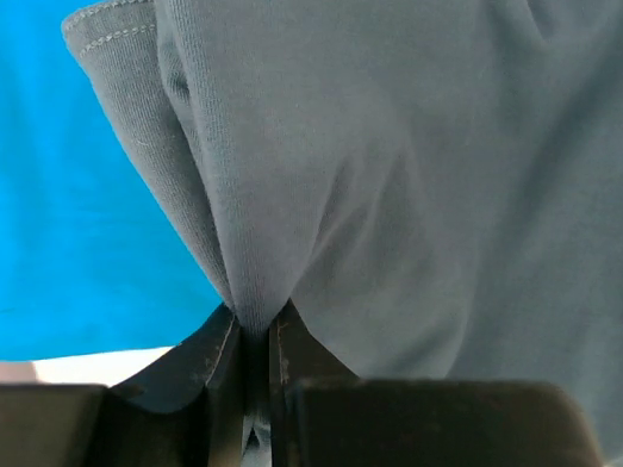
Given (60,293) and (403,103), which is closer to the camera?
(403,103)

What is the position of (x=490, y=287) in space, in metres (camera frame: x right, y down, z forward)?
(0.079, 0.024, 0.213)

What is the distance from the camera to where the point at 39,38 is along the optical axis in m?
0.212

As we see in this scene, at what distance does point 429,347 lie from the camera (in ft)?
0.676

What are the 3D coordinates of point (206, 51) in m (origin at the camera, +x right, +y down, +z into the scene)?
(-0.024, -0.041, 0.104)

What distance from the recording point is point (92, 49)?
107 mm

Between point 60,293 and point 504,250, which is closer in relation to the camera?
point 504,250

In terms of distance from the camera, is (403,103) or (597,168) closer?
(403,103)

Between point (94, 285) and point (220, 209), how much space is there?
14.9 cm

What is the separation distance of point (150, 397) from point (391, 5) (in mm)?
144

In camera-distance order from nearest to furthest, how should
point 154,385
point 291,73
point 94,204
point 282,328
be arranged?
point 154,385 → point 282,328 → point 291,73 → point 94,204

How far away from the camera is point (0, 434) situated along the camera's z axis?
3.0 cm

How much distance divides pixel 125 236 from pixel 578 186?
20.2 centimetres

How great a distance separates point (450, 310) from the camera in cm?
20.8

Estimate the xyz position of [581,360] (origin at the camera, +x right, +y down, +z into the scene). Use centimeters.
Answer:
(12.0, 5.6, 21.2)

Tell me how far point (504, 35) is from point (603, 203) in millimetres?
80

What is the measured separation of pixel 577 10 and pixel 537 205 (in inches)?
2.94

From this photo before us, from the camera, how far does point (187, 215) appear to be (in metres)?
0.116

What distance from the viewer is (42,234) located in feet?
0.766

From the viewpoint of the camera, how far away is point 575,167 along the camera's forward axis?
0.197m

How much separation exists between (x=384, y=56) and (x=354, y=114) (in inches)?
1.02

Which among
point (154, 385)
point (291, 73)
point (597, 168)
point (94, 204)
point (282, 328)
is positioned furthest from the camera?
point (94, 204)

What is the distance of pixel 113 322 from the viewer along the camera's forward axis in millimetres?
228
